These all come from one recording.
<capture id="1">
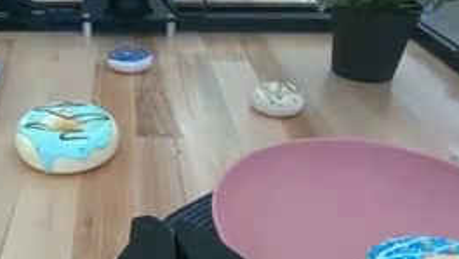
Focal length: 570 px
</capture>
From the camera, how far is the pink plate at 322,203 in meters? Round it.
0.39 m
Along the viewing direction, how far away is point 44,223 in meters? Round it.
0.35 m
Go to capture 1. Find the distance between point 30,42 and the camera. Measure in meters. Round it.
0.66 m
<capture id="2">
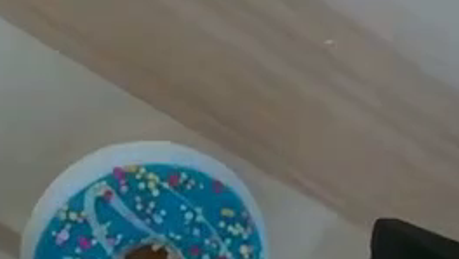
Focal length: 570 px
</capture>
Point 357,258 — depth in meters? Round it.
0.12 m
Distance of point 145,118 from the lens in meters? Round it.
0.10 m
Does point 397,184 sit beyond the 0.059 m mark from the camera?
yes
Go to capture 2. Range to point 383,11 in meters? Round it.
0.11 m
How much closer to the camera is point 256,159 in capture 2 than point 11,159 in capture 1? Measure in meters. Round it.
0.31 m
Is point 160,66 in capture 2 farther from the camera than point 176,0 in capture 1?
no
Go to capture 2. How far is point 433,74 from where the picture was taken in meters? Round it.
0.12 m
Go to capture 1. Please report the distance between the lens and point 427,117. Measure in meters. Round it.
0.57 m
